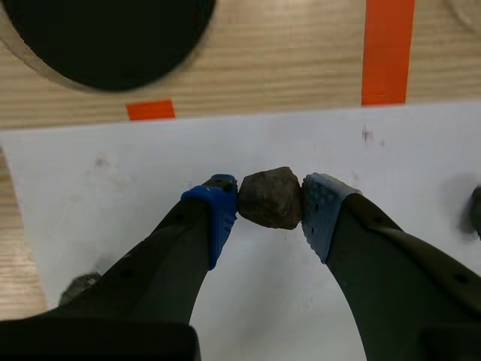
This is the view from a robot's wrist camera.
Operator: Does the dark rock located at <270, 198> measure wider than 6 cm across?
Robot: No
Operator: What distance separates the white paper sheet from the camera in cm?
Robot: 13.6 cm
